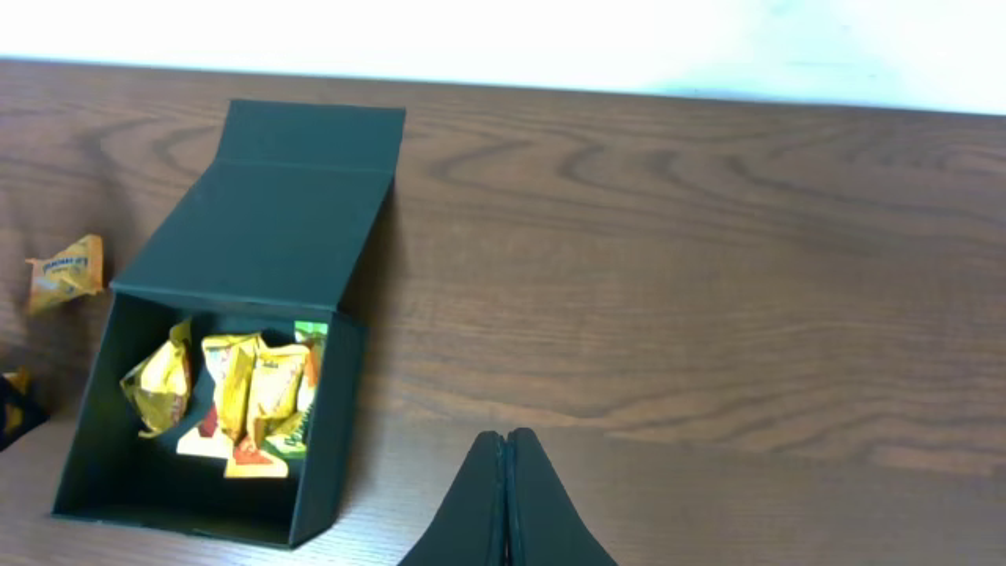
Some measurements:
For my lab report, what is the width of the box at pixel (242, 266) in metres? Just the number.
0.214
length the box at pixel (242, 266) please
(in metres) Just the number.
0.435
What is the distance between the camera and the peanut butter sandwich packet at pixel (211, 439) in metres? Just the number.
0.445
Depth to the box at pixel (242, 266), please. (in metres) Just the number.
0.448
